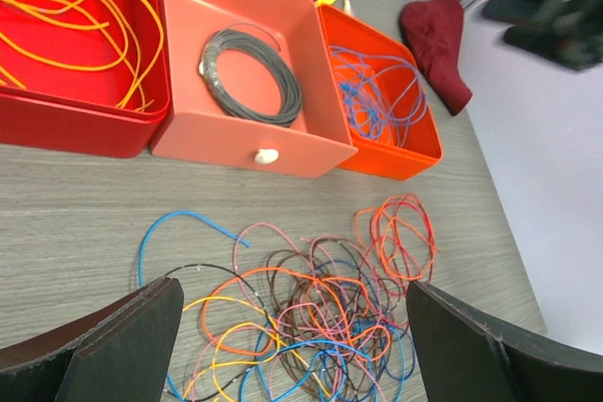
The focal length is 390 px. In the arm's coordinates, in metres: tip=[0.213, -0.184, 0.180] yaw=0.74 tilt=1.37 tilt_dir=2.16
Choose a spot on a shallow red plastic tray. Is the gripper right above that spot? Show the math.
Shallow red plastic tray: at (66, 110)
Spot straight below the gripper: (149, 354)
Gap right in the picture ≈ -0.089 m
Gap up in the picture ≈ 0.128 m
Picture right, in the arm's axes = (cos(yaw), sin(yaw)) = (cos(0.74), sin(0.74)) = (0.738, 0.674)
Picture up, in the arm's axes = (-sin(yaw), cos(yaw)) = (-0.674, 0.738)
Move = gap right * picture right + gap up * picture up = -0.089 * (0.738, 0.674) + 0.128 * (-0.674, 0.738) = (-0.152, 0.034) m
New position = tip + move = (0.213, -0.184) + (-0.152, 0.034) = (0.061, -0.150) m
Length of the move = sqrt((-0.152)^2 + 0.034^2) = 0.156 m
Lined up (within 0.02 m)? 0.156 >= 0.02, so no
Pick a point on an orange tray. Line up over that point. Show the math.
Orange tray: at (385, 159)
Spot straight below the gripper: (149, 354)
Gap right in the picture ≈ 0.224 m
Gap up in the picture ≈ 0.240 m
Picture right, in the arm's axes = (cos(yaw), sin(yaw)) = (cos(0.74), sin(0.74)) = (0.738, 0.674)
Picture up, in the arm's axes = (-sin(yaw), cos(yaw)) = (-0.674, 0.738)
Move = gap right * picture right + gap up * picture up = 0.224 * (0.738, 0.674) + 0.240 * (-0.674, 0.738) = (0.004, 0.328) m
New position = tip + move = (0.213, -0.184) + (0.004, 0.328) = (0.217, 0.144) m
Length of the move = sqrt(0.004^2 + 0.328^2) = 0.328 m
Lined up already (within 0.02 m)? 0.328 >= 0.02, so no
